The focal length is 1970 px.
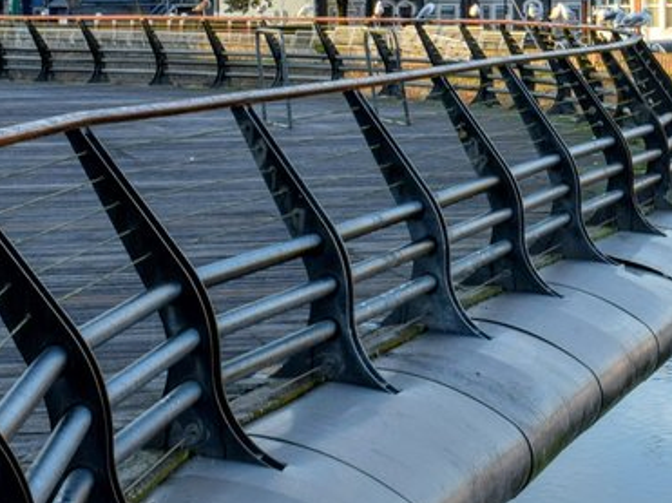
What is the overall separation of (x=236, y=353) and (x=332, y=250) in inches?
41.1

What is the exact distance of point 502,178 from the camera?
970 centimetres

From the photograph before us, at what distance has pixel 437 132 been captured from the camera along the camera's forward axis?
21466 mm

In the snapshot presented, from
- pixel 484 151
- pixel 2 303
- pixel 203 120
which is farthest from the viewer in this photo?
pixel 203 120

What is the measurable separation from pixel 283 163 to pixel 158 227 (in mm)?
1349

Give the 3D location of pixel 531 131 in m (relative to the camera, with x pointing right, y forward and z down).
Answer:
(1.11, 11.07, -0.68)

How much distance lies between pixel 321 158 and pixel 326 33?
1127 cm

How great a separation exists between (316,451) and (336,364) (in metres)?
1.04

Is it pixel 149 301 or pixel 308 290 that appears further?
pixel 308 290

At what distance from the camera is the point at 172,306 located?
593cm

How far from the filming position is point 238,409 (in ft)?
23.1

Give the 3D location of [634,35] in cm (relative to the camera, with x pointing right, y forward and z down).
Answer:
(269, 1754, -195)

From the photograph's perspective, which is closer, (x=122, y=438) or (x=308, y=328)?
(x=122, y=438)

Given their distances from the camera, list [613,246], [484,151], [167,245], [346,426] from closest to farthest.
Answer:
1. [167,245]
2. [346,426]
3. [484,151]
4. [613,246]

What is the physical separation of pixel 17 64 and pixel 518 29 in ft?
30.6

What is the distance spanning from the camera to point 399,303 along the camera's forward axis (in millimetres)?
8500

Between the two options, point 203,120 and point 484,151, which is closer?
point 484,151

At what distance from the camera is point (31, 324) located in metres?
4.89

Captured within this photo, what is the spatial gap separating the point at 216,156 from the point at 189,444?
1203 centimetres

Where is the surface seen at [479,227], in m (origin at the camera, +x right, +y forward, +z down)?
(0.69, 9.52, -0.12)

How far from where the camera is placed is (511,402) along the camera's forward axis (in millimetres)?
8388

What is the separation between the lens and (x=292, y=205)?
23.5ft

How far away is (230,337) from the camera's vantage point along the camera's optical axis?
848 centimetres
